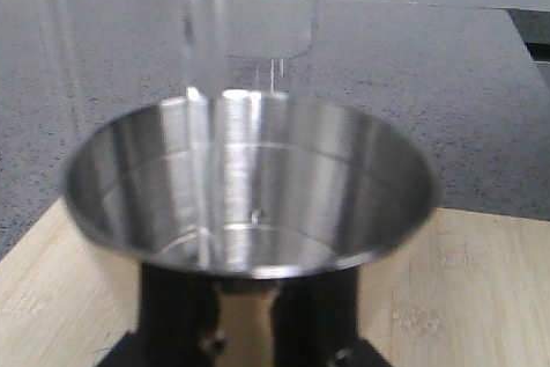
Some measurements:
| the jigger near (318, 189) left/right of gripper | Right |
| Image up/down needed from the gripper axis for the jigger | Up |
